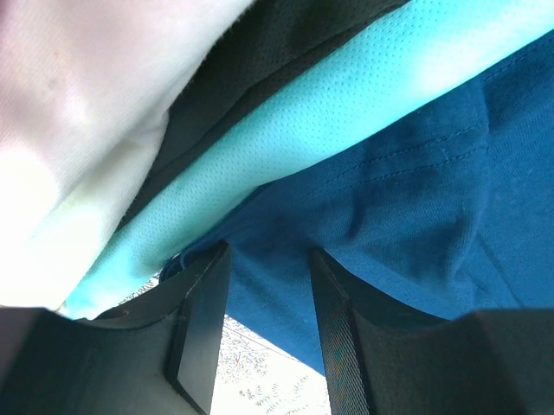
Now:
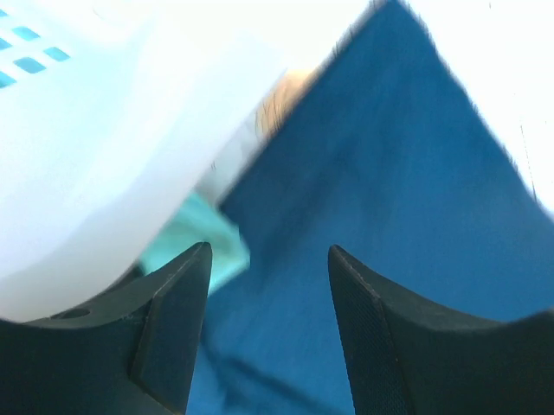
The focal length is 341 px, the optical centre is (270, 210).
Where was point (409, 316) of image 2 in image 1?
on the gripper
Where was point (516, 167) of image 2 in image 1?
out of view
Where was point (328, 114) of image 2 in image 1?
out of view
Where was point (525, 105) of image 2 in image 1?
out of view
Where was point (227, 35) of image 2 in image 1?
out of view
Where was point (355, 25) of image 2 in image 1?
out of view
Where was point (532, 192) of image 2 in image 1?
out of view
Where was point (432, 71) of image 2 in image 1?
out of view
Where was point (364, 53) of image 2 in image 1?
out of view
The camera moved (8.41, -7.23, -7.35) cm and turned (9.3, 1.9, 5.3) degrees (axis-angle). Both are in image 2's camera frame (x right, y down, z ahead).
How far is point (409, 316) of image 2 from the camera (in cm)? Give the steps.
Same point in image 1: it moves with the camera, so can't triangulate
Depth by eye ≈ 7.1 cm
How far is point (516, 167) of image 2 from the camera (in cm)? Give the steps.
Same point in image 1: out of view, so can't triangulate
Depth by eye ≈ 16.5 cm
